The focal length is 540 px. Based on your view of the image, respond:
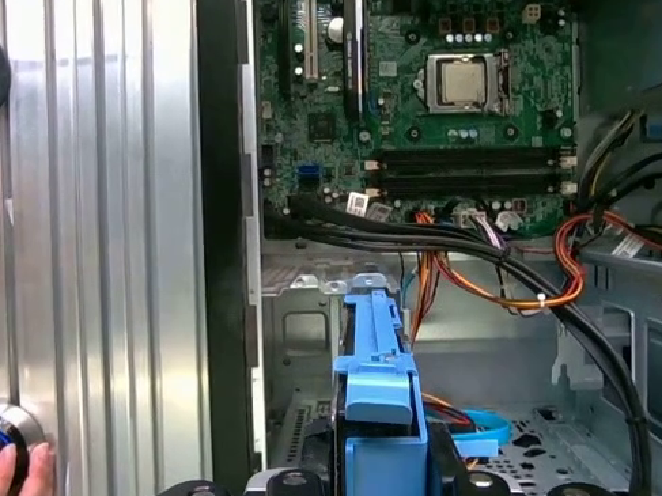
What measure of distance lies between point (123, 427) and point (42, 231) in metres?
0.17

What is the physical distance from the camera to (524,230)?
41.7 cm

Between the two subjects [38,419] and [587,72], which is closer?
[587,72]

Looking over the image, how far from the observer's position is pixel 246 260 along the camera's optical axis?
0.890 ft

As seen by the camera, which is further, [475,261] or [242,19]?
[475,261]

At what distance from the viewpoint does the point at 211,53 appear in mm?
259

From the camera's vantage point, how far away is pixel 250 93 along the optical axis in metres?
0.27

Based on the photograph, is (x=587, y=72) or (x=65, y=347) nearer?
(x=587, y=72)

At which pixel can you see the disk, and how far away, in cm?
[378,401], 13.5 cm

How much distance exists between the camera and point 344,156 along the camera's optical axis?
0.42 m

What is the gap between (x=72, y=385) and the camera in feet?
1.49

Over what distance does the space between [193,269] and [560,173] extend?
300mm

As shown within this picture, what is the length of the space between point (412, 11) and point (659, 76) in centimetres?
18.5

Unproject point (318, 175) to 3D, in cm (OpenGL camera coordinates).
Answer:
(-0.9, 5.6, -41.5)

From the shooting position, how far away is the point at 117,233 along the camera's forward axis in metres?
0.44

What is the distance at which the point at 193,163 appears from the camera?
1.429ft

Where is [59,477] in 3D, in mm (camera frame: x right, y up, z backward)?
(-228, -192, -460)

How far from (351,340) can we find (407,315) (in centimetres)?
19.4
